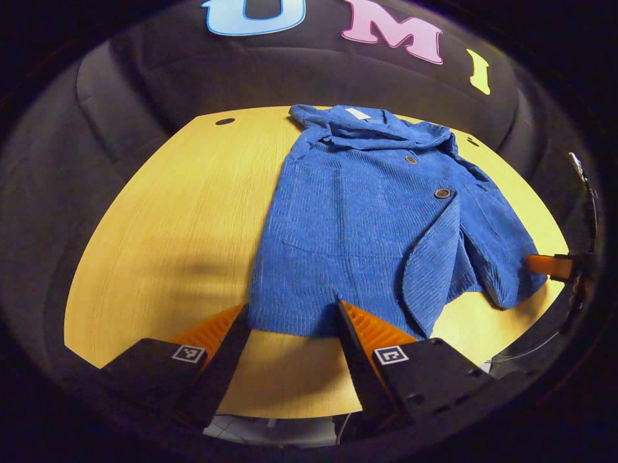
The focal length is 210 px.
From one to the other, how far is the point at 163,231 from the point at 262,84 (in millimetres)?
598

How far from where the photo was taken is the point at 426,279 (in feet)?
0.514

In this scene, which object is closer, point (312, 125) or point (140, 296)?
point (140, 296)

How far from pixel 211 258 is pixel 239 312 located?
8.1cm

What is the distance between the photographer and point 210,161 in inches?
11.96

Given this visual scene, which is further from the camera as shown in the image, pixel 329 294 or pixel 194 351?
pixel 329 294

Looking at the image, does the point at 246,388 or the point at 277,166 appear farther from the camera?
the point at 277,166

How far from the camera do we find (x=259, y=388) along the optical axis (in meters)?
0.105

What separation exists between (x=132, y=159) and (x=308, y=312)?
0.824m

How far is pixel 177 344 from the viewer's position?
68 millimetres

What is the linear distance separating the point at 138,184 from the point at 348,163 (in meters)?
0.359

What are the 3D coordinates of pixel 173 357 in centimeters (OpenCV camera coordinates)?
(-5.6, 6.1, 5.7)

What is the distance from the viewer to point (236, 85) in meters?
0.463

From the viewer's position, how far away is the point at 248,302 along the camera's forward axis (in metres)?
0.155

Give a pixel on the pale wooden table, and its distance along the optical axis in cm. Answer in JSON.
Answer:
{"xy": [185, 218], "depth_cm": 21.4}

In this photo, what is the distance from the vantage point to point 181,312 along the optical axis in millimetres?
142

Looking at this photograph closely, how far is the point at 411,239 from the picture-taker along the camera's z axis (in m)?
0.190

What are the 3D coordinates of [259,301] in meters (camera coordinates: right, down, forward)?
(-0.038, 0.062, 0.148)
